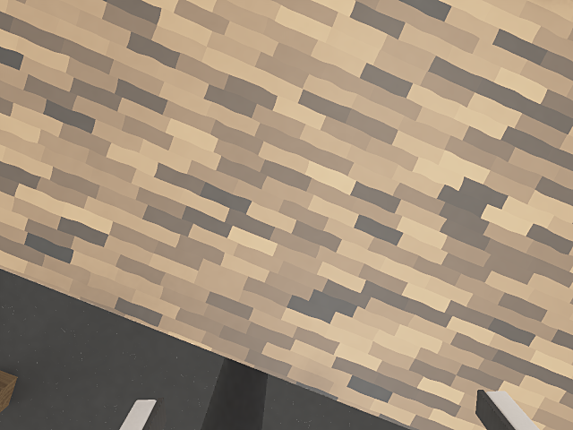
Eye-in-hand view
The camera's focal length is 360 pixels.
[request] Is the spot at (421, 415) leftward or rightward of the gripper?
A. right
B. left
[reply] A
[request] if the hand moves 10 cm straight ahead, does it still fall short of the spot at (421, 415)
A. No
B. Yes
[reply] B
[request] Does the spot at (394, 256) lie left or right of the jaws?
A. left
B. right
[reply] B
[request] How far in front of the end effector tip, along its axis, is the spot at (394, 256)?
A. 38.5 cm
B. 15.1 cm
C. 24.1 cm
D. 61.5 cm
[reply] B
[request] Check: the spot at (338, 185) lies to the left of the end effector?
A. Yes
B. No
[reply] B
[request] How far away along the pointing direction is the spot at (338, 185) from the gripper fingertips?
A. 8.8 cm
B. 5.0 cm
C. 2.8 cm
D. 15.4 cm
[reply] D
